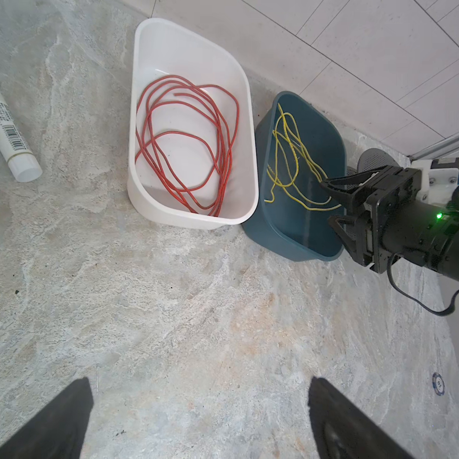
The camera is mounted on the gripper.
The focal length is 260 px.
1. How much farther forward along the gripper's pointing direction is the white glue stick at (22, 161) than the fingertips? In centimetres, please.
19.6 centimeters in the pointing direction.
2. Measure the gap from the fingertips to the blue bin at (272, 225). In centimetres, please.
About 25.7 centimeters.
3. What forward distance along the gripper's pointing direction separates the fingertips from the white tub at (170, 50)? In centimetres, please.
36.3 centimeters more.
4. Please state the horizontal and vertical adjustment that aligns the gripper's axis with the white glue stick. In centimetres, please.
About 16.8 centimeters left and 4.4 centimeters up.
5. The gripper needs to line up with the white tub; what side-to-side move does that take? In centimetres, please.
Close to 3.5 centimeters left.
